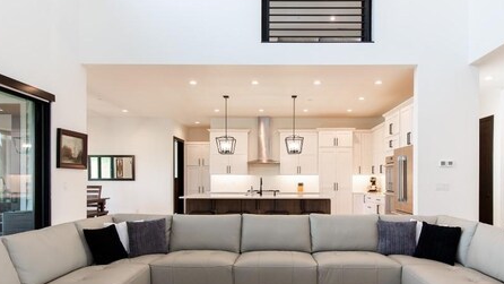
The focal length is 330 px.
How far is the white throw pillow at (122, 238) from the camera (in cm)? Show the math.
Edges: (105, 223), (129, 252)
Real size ≈ 39.8 cm
Size in the image = sqrt((129 - 105)^2 + (252 - 223)^2) = 38 px
Distance from the camera = focal length * real size / size in the image = 330 * 39.8 / 38 = 345.6 cm
